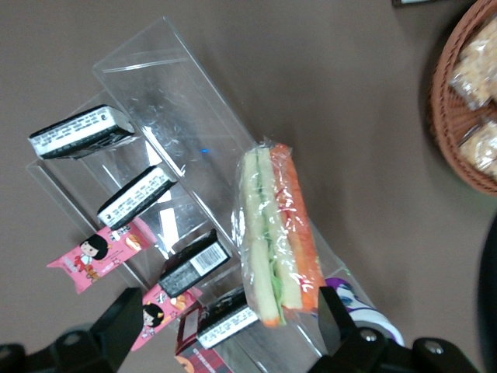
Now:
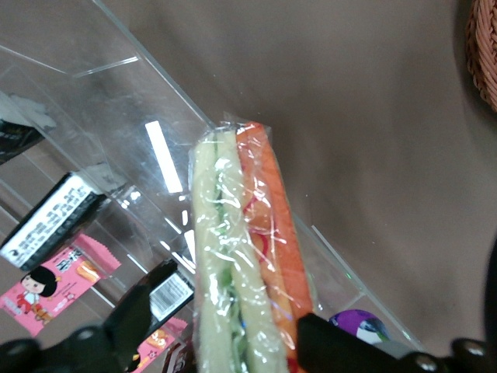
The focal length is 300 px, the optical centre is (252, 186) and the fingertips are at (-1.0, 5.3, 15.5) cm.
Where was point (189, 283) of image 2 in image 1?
[225, 250]
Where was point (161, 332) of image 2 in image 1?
[183, 297]
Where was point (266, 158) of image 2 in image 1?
[289, 167]
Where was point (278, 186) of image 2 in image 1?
[296, 184]
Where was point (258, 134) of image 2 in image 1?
[284, 151]
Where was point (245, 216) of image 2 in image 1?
[276, 198]
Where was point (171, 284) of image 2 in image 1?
[212, 250]
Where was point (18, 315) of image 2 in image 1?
[73, 272]
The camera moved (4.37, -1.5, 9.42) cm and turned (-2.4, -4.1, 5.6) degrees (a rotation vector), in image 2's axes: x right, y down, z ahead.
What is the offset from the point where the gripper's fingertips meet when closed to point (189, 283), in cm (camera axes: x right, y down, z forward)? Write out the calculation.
In image 1: (225, 250)
Lens distortion: small
Without the rotation = (225, 250) rotated by (2.4, 4.1, -5.6) degrees = (252, 238)
Shift in x = 252 - 189 = 63 px
Pixels from centre = 252 - 252 = 0 px
Depth = (focal length * move right - pixels from centre * move ahead) / shift = (300 * 4.37 - 0 * 9.42) / 63 = (1311 - 0) / 63 = 1311 / 63 = 20.8 cm
Right of the camera = (x - centre x) * depth / focal length = (189 - 252) * 20.8 / 300 = -4.4 cm
Down from the camera = (y - centre y) * depth / focal length = (283 - 186) * 20.8 / 300 = 6.7 cm
Offset = (right, down, depth) - fingertips = (-4.4, 6.7, 20.8) - (-1.0, 5.3, 15.5) = (-3.4, 1.4, 5.3) cm
Would closing now pinch that exact spot? no
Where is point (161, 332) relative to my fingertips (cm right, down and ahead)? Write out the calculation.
In image 1: (183, 297)
Lens distortion: small
Without the rotation = (183, 297) rotated by (2.4, 4.1, -5.6) degrees = (216, 287)
Shift in x = 216 - 161 = 55 px
Pixels from centre = 216 - 252 = -36 px
Depth = (focal length * move right - pixels from centre * move ahead) / shift = (300 * 4.37 - (-36) * 9.42) / 55 = (1311 - (-339.12)) / 55 = 1650.12 / 55 = 30.0 cm
Right of the camera = (x - centre x) * depth / focal length = (161 - 252) * 30.0 / 300 = -9.1 cm
Down from the camera = (y - centre y) * depth / focal length = (332 - 186) * 30.0 / 300 = 14.6 cm
Offset = (right, down, depth) - fingertips = (-9.1, 14.6, 30.0) - (-1.0, 5.3, 15.5) = (-8.1, 9.3, 14.5) cm
Would closing now pinch that exact spot? no
